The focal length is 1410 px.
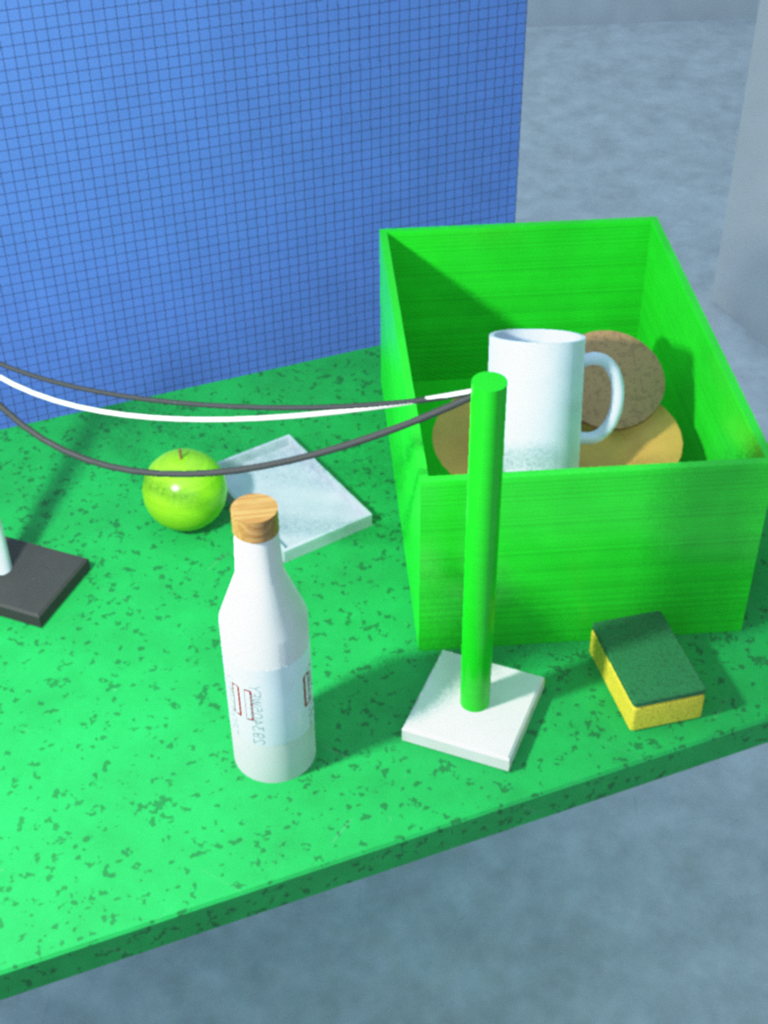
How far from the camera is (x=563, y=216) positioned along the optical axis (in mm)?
2956

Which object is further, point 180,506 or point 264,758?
point 180,506

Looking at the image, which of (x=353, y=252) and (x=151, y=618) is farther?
(x=353, y=252)

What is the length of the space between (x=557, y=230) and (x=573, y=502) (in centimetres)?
37.8

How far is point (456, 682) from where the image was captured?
3.510 ft

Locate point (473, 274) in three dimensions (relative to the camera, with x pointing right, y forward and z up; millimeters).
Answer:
(85, 1334, 225)

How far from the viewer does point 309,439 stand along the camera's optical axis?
4.386 feet

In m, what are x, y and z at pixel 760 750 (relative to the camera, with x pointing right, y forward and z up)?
(0.487, 1.824, -0.308)

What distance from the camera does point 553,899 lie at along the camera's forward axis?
5.416ft

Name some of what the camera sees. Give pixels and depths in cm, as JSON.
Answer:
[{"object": "mug", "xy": [548, 396], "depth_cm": 108.4}, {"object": "tray", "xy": [298, 497], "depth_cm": 126.4}]

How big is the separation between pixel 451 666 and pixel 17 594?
0.361m

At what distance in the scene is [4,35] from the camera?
1.335 m

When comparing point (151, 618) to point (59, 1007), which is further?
point (59, 1007)

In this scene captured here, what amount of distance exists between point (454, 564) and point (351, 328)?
684 millimetres

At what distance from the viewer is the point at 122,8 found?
1.361 meters

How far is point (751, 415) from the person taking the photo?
1069 millimetres

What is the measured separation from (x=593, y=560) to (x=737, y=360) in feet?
5.132

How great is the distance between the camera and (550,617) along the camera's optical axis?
3.627 feet
